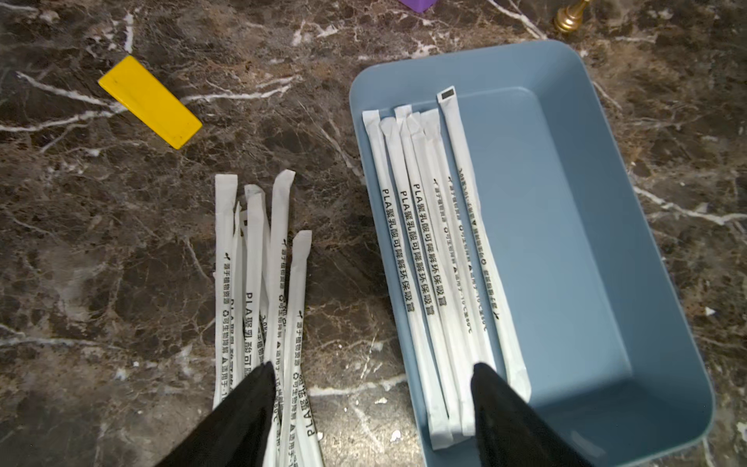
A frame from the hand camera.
Question: How wide do my fingers need to spread to hold the small yellow block? Answer in a sentence.
Answer: A gripper closing on the small yellow block needs an opening of about 0.029 m.

Question: Order the gold pawn and the blue tray by distance to the camera: which is closest? Answer in a sentence.
Answer: Between the gold pawn and the blue tray, the lens is nearest to the blue tray.

